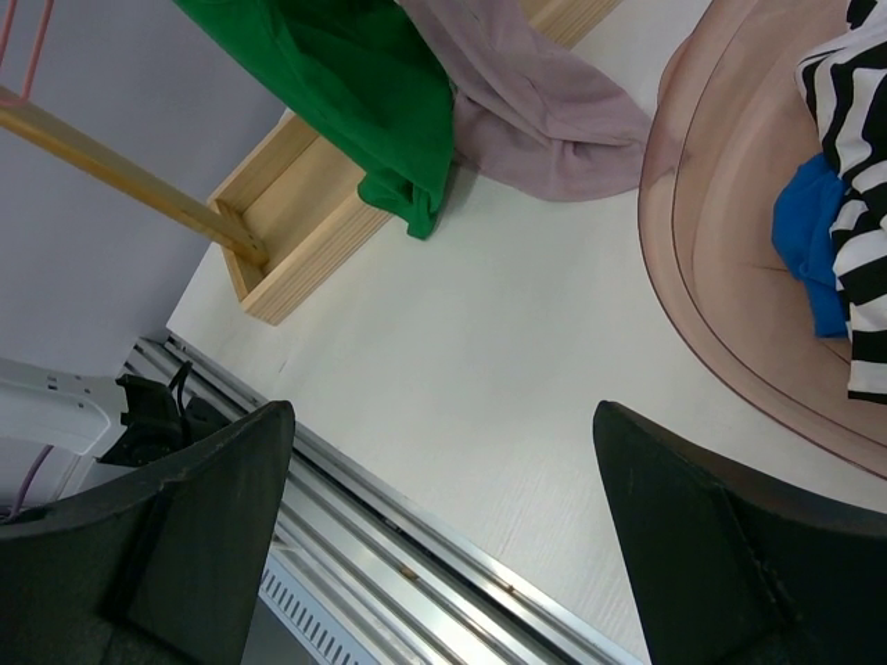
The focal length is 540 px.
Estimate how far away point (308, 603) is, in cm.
52.0
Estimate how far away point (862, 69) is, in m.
0.325
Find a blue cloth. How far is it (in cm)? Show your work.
Position in the image: (808, 204)
Edges: (774, 246), (832, 245)
Apparent size = √((832 - 774)² + (246 - 245)²) = 58 px
Actual size ≈ 3.9 cm
Distance from the camera = focal length · actual size / apparent size = 540 · 3.9 / 58 = 36.3 cm
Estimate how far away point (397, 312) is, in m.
0.585
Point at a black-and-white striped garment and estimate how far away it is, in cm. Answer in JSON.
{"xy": [841, 75], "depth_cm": 34.0}
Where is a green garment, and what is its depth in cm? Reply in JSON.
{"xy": [349, 63], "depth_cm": 47.0}
